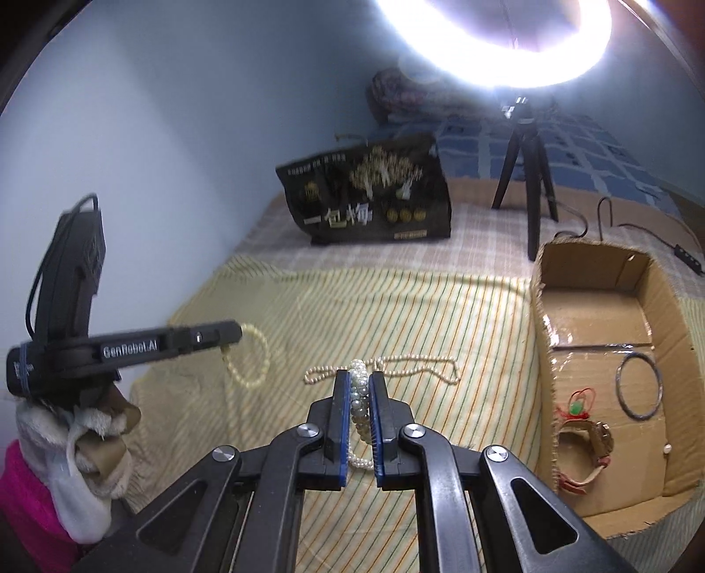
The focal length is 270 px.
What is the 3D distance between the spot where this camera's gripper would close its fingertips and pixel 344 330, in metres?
0.178

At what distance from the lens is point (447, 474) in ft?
0.182

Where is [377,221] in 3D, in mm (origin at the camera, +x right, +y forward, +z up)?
(32, 369, 120)

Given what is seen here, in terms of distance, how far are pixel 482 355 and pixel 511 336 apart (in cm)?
3.7

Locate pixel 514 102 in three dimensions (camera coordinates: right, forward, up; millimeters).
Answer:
(183, 203, 235)

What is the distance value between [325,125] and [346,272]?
62.1cm

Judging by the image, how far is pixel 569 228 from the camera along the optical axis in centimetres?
29.7

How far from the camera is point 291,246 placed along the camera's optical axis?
1.519 feet

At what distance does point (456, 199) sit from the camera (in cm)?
41.4

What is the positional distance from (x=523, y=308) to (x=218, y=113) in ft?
2.080

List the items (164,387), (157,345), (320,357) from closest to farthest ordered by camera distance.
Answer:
(157,345) → (320,357) → (164,387)

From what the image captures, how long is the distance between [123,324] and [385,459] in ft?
1.605

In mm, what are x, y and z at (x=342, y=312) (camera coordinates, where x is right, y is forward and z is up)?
(-15, 323, -7)

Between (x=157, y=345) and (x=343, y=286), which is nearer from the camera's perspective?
(x=157, y=345)

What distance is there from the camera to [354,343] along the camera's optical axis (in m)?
0.292

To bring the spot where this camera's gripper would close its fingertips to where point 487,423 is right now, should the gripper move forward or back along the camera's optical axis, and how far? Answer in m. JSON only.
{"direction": "forward", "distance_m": 0.064}

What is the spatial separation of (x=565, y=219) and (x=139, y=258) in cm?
70.2

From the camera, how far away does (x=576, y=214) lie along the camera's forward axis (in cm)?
30.9

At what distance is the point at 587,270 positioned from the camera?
212 millimetres

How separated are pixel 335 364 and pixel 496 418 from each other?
6.70 inches

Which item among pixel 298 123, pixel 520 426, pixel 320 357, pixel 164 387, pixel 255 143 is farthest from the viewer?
pixel 298 123

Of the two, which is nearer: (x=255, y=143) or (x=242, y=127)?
(x=242, y=127)

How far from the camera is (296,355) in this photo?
0.304 meters

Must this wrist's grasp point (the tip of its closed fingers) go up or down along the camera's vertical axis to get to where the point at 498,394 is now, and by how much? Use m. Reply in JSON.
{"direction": "down", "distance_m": 0.041}

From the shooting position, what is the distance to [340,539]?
0.166 meters

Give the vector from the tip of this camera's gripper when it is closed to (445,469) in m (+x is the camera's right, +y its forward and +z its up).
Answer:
(0.022, -0.072, -0.005)

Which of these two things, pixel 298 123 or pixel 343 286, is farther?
pixel 298 123
